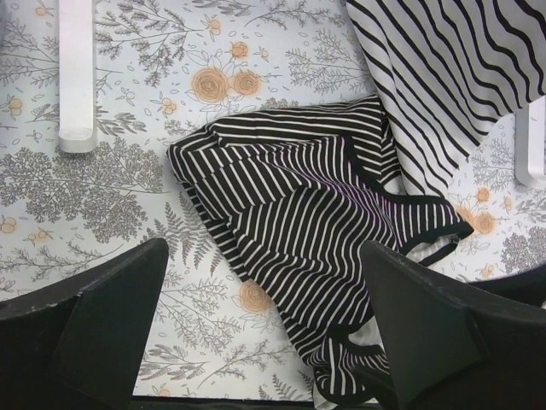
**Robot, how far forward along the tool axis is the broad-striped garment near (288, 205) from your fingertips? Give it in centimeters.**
12.8

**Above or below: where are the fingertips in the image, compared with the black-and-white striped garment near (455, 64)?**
Below

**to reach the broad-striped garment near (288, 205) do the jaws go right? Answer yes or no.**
Yes

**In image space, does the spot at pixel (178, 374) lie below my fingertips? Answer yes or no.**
Yes

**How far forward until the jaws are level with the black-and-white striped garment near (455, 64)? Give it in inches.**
11.2

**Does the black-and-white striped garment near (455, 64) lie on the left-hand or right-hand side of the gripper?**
right

